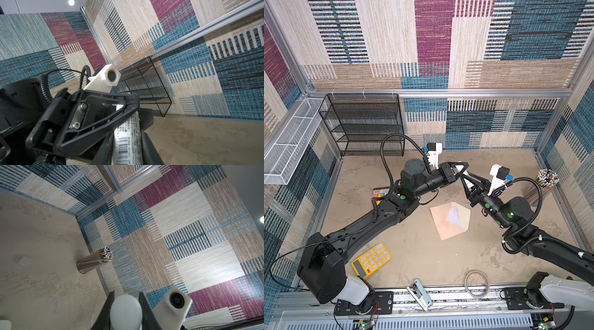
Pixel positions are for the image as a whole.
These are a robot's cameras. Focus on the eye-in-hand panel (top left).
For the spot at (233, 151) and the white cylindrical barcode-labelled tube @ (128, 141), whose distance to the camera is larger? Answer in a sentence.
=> It would be the spot at (233, 151).
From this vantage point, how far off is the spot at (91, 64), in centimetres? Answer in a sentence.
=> I'd say 77.2 cm.
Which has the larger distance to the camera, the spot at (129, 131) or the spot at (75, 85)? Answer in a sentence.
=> The spot at (75, 85) is the more distant one.
